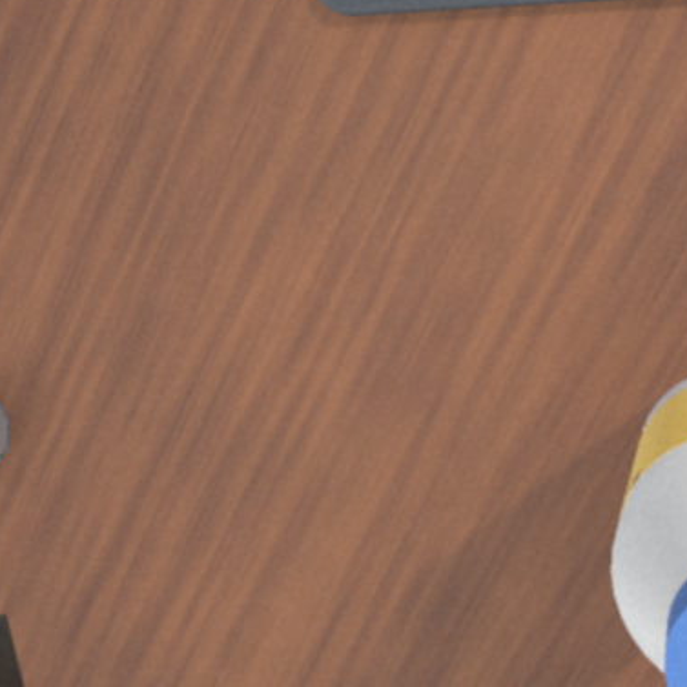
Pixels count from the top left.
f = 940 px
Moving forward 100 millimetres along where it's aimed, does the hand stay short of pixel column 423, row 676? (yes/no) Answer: Yes
